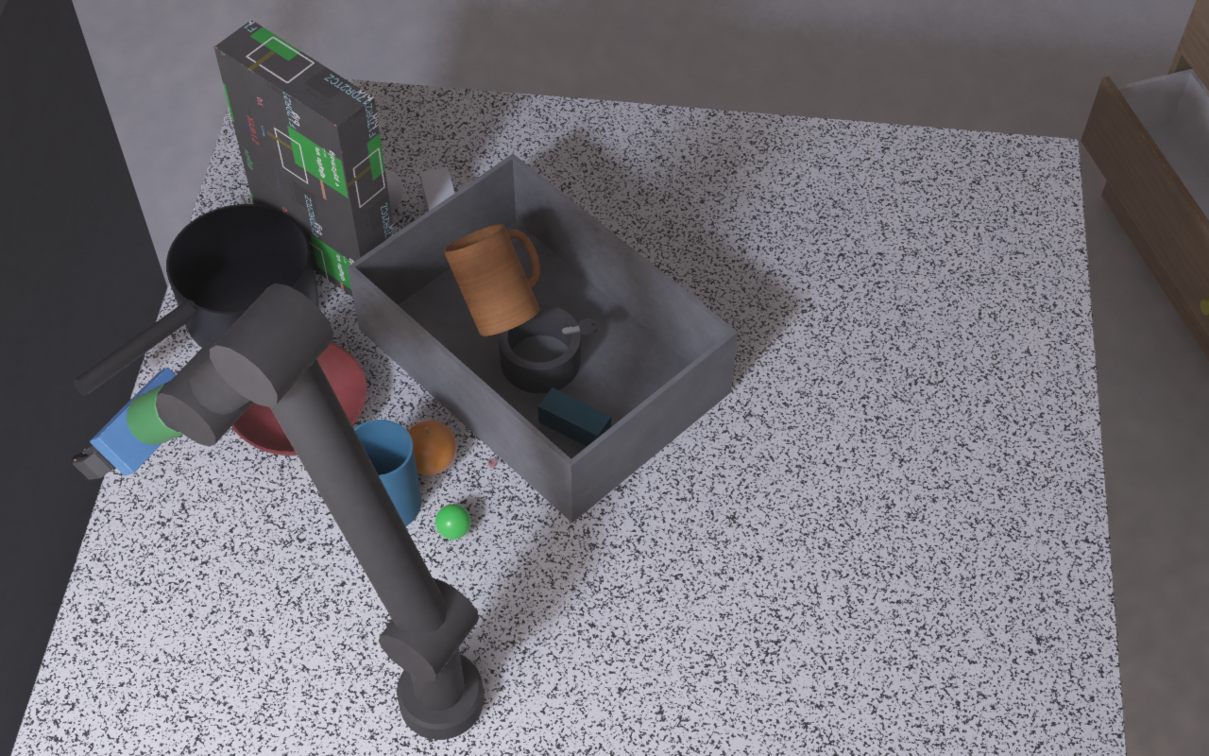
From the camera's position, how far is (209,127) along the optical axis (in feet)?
10.067

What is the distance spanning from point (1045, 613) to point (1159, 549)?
2.760 ft

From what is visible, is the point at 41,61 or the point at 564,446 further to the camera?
the point at 41,61

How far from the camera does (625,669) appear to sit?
176.6 cm

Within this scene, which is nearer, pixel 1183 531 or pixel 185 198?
pixel 1183 531

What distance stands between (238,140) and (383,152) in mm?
266

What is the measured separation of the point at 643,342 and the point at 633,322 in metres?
0.033

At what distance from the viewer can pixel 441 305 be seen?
2.046m

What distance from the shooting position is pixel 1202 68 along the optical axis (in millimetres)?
2650

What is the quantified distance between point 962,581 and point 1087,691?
174 millimetres

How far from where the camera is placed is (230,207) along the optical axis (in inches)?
79.39

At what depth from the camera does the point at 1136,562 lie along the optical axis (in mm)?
2546

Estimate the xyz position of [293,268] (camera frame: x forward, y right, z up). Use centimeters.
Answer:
(207.7, -39.0, 13.7)

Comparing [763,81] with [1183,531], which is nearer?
[1183,531]

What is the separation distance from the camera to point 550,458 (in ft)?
5.924

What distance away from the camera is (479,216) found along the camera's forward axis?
2057mm

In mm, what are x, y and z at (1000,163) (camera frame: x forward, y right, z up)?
(2193, 524, 283)
